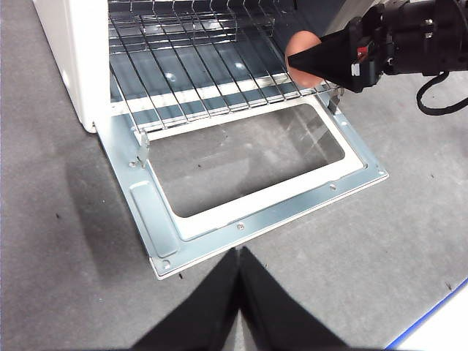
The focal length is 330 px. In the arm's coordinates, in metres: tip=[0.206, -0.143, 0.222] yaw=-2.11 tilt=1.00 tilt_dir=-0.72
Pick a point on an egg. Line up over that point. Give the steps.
Egg: at (303, 42)
Where the gripper would land: (176, 345)
Error right in the picture ≈ 0.089 m
Error up in the picture ≈ 0.274 m
Picture right, in the arm's axes = (cos(yaw), sin(yaw)) = (cos(-2.11), sin(-2.11)) = (-0.513, -0.858)
Picture up, in the arm's axes = (-sin(yaw), cos(yaw)) = (0.858, -0.513)
Move = error right * picture right + error up * picture up = 0.089 * (-0.513, -0.858) + 0.274 * (0.858, -0.513) = (0.189, -0.217) m
Goal = tip + move = (0.206, -0.143) + (0.189, -0.217) = (0.395, -0.360) m
Length of the move = sqrt(0.189^2 + (-0.217)^2) = 0.288 m
Lined up already (within 0.02 m)? 0.288 >= 0.02, so no
